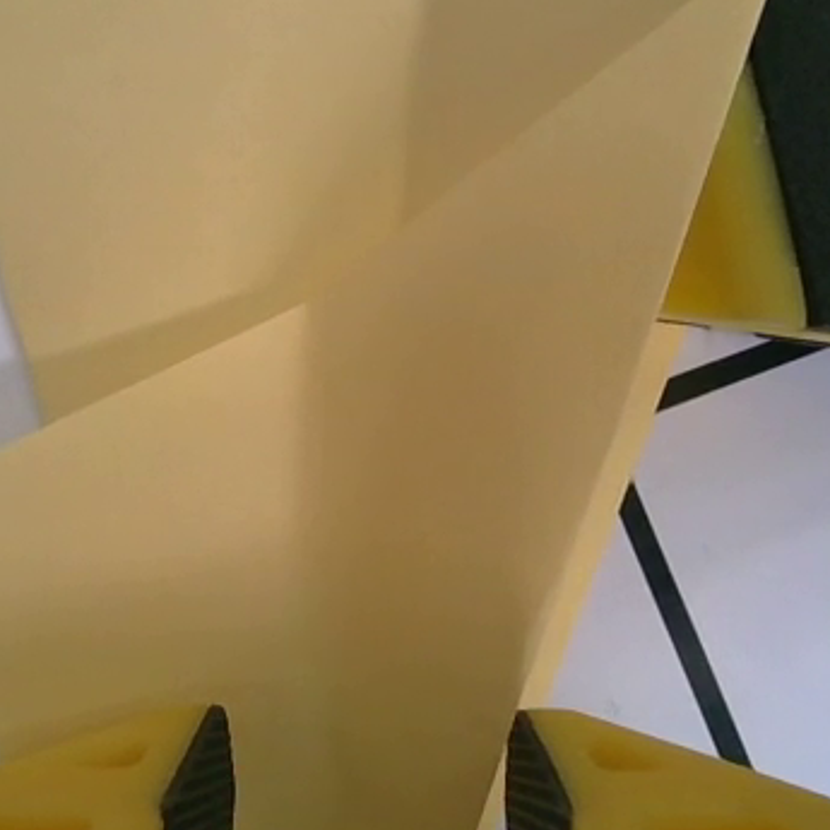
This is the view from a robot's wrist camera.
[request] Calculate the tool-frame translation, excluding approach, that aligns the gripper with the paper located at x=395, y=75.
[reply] 0.4cm right; 5.5cm up
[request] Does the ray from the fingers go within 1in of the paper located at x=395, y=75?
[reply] no
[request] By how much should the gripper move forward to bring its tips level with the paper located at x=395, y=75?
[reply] approx. 7.0cm
